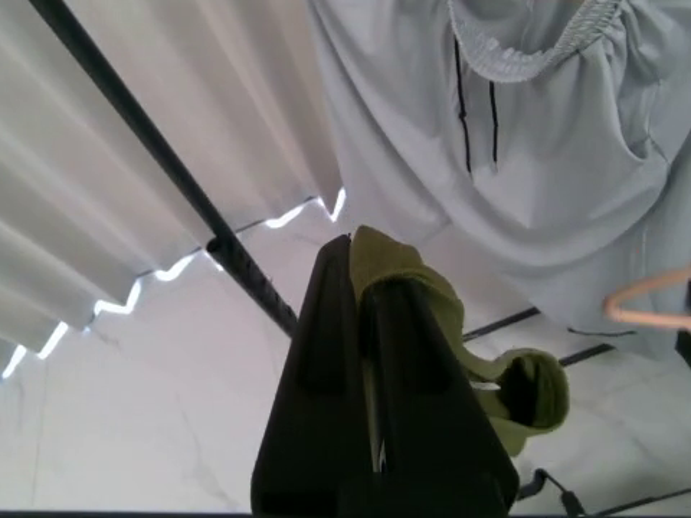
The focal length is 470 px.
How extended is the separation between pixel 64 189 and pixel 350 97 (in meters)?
1.01

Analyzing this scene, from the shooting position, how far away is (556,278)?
30.96 inches

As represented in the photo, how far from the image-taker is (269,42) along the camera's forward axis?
1.10 metres

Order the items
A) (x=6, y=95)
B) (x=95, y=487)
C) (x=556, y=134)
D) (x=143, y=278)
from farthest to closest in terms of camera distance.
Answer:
(x=143, y=278) → (x=95, y=487) → (x=6, y=95) → (x=556, y=134)

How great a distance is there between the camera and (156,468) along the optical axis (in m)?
1.25

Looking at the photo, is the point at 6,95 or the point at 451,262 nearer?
the point at 6,95

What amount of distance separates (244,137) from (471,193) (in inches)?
32.72

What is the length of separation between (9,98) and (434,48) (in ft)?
3.35

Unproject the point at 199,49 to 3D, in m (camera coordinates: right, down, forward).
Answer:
(-0.344, -0.493, 1.076)

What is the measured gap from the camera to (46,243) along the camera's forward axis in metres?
1.31

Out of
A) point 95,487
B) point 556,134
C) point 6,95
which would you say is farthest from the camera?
point 95,487

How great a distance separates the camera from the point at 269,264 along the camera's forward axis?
1537 millimetres

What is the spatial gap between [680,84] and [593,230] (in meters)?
0.22

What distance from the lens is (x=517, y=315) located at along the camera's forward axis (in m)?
1.21

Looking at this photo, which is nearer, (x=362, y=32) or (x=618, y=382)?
(x=362, y=32)

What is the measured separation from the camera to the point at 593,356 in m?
1.11

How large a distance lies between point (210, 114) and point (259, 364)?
711 mm

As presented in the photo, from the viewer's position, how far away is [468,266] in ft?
4.33

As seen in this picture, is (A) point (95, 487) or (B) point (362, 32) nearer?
(B) point (362, 32)

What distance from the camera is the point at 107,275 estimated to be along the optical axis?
151.5cm

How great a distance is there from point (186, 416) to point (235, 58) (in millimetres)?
981

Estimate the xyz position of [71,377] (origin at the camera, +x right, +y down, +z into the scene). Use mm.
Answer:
(-919, 400, 1492)

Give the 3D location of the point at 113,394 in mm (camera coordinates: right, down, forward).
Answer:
(-733, 431, 1414)
